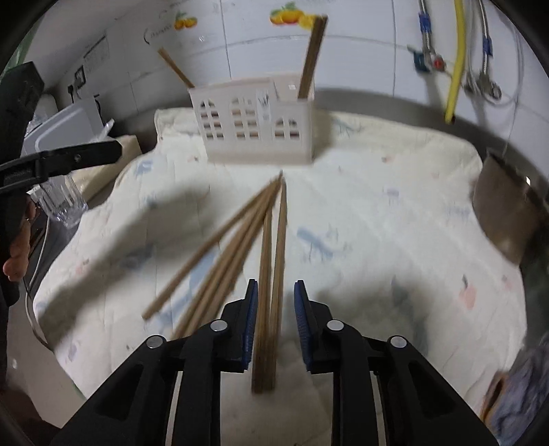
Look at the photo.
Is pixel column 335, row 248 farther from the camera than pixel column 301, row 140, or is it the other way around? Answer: pixel column 301, row 140
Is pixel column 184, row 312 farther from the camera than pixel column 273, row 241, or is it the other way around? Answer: pixel column 273, row 241
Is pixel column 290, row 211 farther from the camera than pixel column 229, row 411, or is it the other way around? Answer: pixel column 290, row 211
